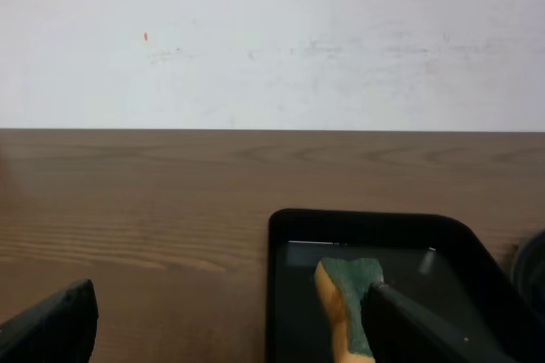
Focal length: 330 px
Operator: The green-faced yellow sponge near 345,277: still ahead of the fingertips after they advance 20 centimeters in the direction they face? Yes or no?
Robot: no
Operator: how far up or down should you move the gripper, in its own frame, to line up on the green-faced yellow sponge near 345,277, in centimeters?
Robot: 11.6 centimeters down
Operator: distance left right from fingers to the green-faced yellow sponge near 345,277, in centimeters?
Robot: 9.4 centimeters right
